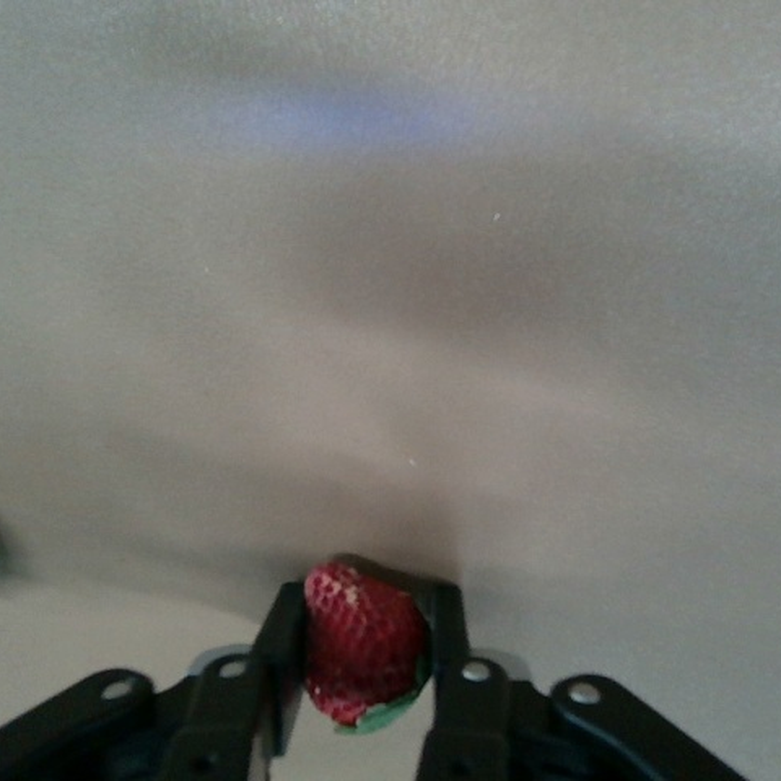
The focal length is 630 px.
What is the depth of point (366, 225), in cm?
12.0
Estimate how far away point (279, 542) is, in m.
0.153
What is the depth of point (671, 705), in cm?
16.7
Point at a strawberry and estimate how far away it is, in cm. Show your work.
Location: (366, 627)
Opposite edges: (365, 574), (368, 730)
Apparent span = √((368 - 365)² + (730 - 574)²) = 156 px
Actual span ≈ 3.3 cm
Depth = focal length · actual span / apparent span = 630 · 3.3 / 156 = 13.3 cm
